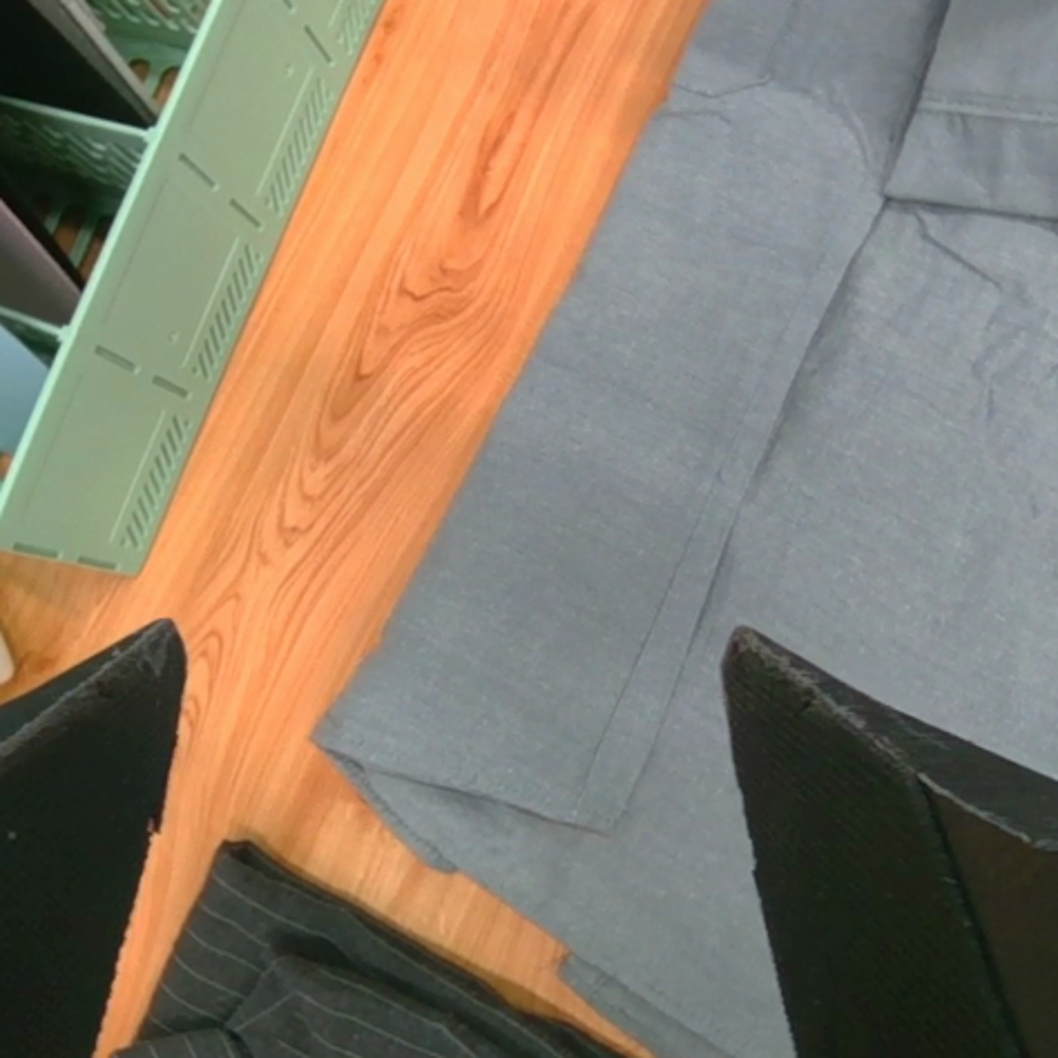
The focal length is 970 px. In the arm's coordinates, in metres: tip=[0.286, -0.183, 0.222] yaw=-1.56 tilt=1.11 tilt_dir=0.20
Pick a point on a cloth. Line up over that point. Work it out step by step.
Cloth: at (967, 438)
Going straight down, the gripper lands at: (659, 692)
Error right in the image ≈ 0.106 m
Error up in the image ≈ 0.086 m
Image right, in the arm's axes = (cos(yaw), sin(yaw)) = (cos(-1.56), sin(-1.56)) = (0.011, -1.000)
Image up, in the arm's axes = (-sin(yaw), cos(yaw)) = (1.000, 0.011)
Move = error right × image right + error up × image up = 0.106 × (0.011, -1.000) + 0.086 × (1.000, 0.011) = (0.087, -0.105) m
New position = tip + move = (0.286, -0.183) + (0.087, -0.105) = (0.373, -0.288) m
Distance to move = √(0.087² + (-0.105)²) = 0.136 m
Lined up to begin with (within 0.02 m)? 0.136 ≥ 0.02, so no
